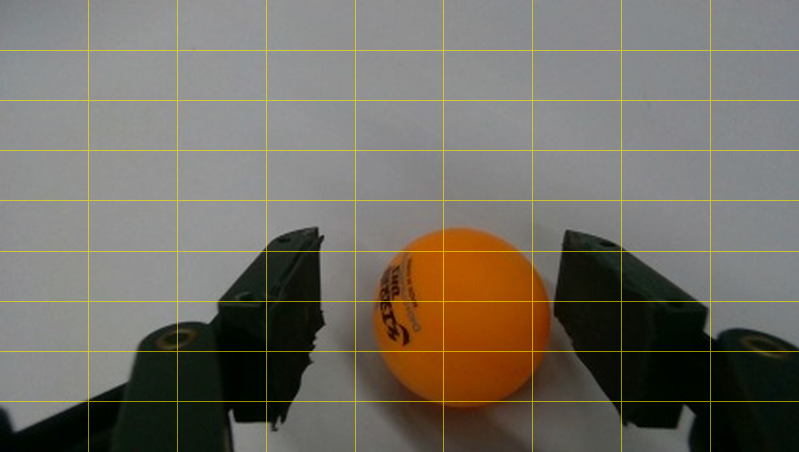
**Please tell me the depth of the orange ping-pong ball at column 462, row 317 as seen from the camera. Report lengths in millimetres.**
about 79 mm

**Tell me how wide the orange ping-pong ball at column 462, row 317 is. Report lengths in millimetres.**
about 37 mm

